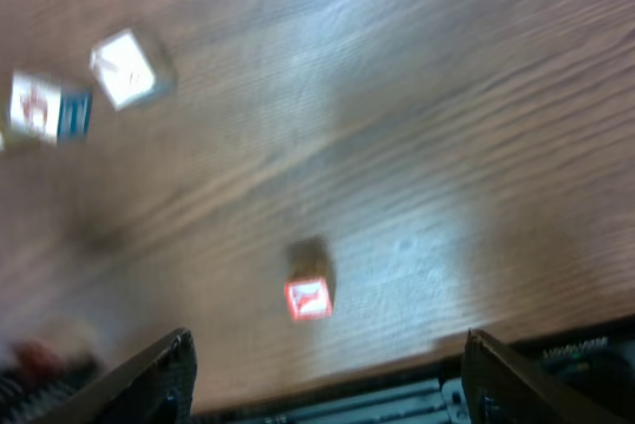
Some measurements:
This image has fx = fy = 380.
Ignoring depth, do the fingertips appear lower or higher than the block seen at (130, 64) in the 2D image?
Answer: lower
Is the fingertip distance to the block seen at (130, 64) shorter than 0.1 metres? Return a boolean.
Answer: false
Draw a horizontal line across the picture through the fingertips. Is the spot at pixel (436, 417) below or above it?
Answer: below
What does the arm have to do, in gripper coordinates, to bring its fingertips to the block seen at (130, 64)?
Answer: 0.116 metres to the left, then 0.056 metres up, then 0.165 metres forward
